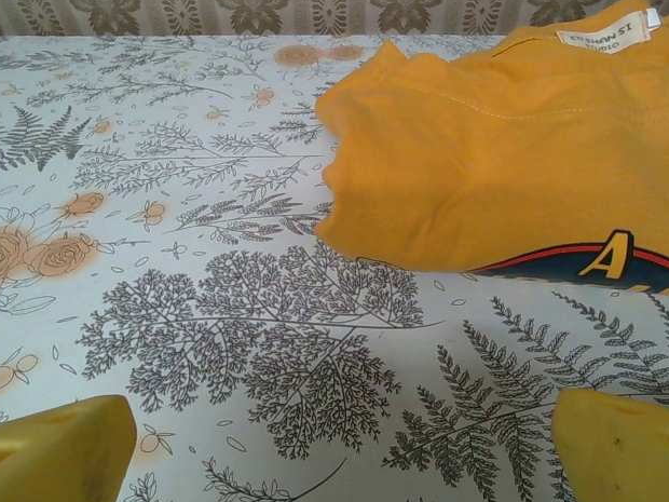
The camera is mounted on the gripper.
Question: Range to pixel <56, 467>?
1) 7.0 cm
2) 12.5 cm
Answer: 1) 7.0 cm

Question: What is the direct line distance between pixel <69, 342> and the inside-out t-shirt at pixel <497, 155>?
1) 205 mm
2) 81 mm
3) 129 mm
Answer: 1) 205 mm

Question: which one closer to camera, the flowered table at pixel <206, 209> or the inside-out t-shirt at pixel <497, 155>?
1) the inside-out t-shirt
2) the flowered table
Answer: 1) the inside-out t-shirt

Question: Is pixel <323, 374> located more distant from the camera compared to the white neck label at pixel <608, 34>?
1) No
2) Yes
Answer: 1) No

